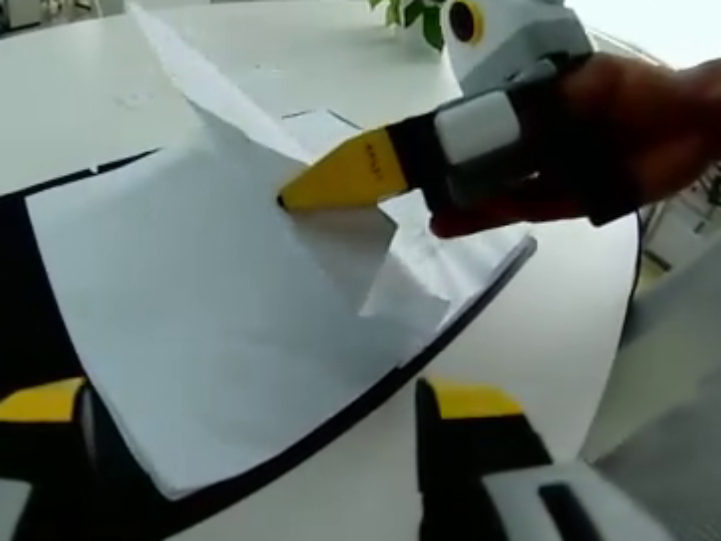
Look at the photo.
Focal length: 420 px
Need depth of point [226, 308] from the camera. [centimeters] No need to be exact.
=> 26 centimeters
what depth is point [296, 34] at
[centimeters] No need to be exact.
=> 81 centimeters
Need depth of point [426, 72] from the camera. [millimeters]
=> 761 millimeters
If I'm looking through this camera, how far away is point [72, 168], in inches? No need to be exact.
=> 13 inches
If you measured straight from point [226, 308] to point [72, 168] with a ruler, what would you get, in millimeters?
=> 232 millimeters
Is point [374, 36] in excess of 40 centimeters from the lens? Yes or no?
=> Yes
